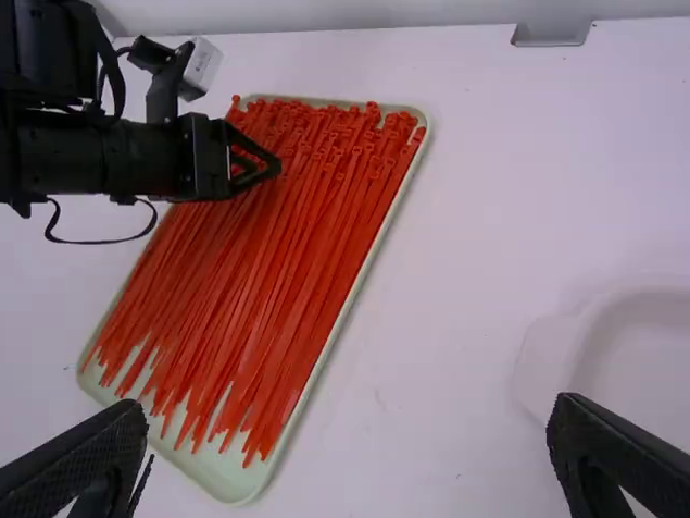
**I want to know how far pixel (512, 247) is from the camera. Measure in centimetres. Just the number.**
32.1

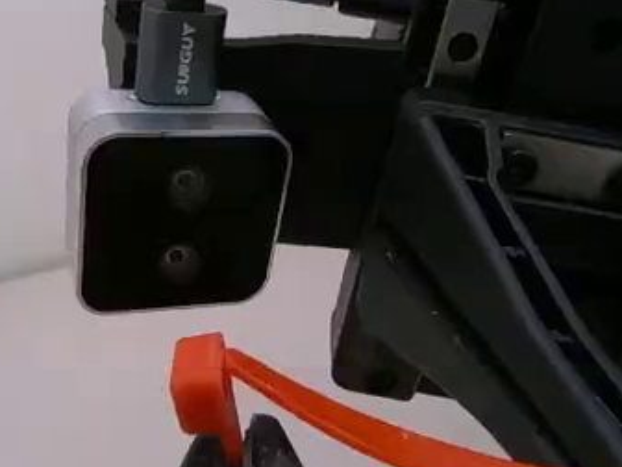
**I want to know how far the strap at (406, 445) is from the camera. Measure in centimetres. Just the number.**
9.2

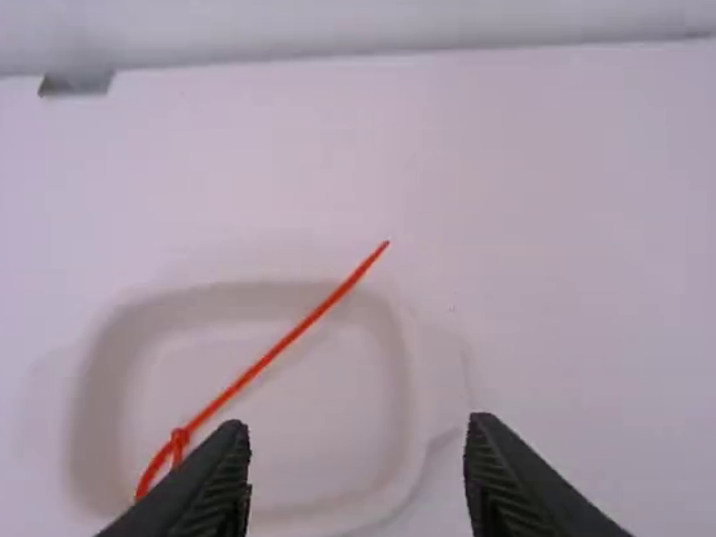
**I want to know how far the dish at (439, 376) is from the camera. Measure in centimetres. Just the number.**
27.3

